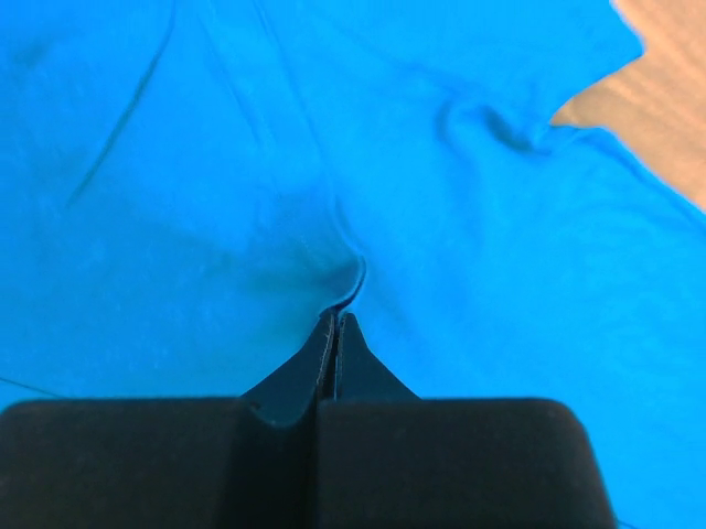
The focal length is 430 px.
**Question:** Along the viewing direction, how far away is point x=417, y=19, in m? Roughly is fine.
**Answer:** Point x=417, y=19 sits about 0.18 m away.

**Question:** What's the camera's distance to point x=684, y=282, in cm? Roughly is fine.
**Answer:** Maybe 24 cm.

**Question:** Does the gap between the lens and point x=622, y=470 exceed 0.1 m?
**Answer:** yes

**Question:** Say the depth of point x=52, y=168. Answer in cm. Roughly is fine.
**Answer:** The depth is 15 cm.

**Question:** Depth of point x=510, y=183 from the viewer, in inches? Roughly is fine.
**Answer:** Somewhere near 8 in.

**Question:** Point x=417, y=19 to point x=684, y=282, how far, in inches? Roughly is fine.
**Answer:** Looks like 8 in.

